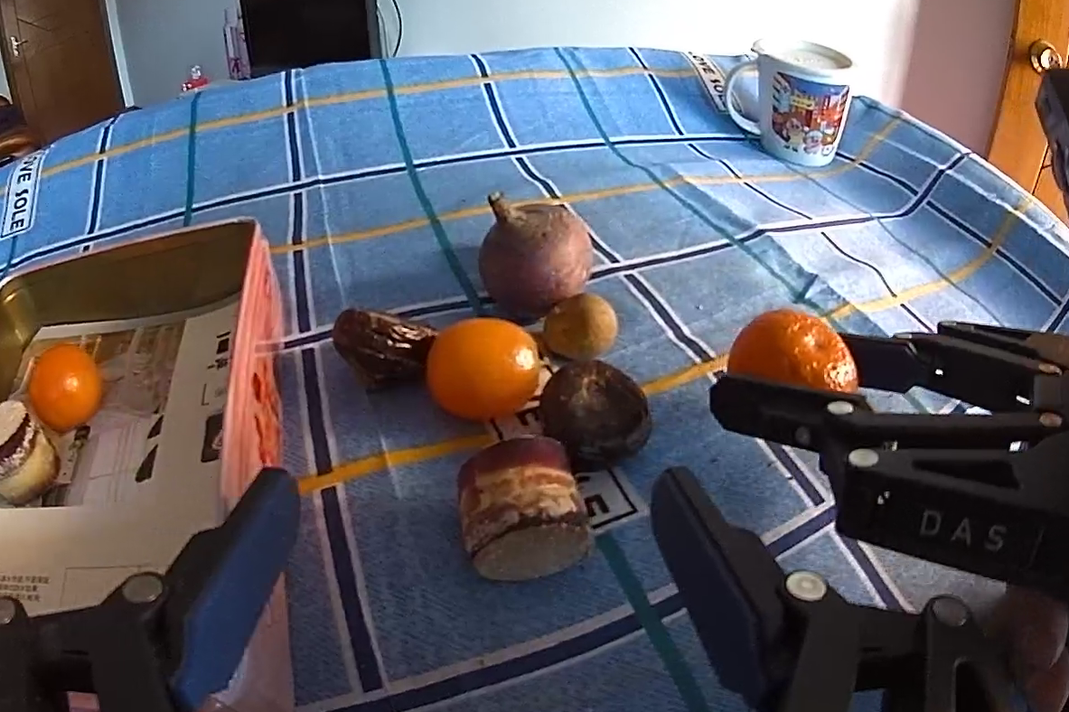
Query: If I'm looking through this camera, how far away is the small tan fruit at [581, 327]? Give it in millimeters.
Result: The small tan fruit at [581, 327] sits about 208 millimeters away.
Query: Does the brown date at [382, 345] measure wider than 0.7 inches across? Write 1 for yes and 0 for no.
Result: 1
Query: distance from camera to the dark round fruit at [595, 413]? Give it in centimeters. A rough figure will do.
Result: Maybe 17 centimeters.
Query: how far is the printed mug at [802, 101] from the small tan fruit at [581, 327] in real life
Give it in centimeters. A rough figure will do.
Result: 33 centimeters or so.
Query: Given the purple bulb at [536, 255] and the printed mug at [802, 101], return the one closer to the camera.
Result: I'd say the purple bulb.
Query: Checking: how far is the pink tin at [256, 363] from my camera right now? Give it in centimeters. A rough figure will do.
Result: 17 centimeters, roughly.
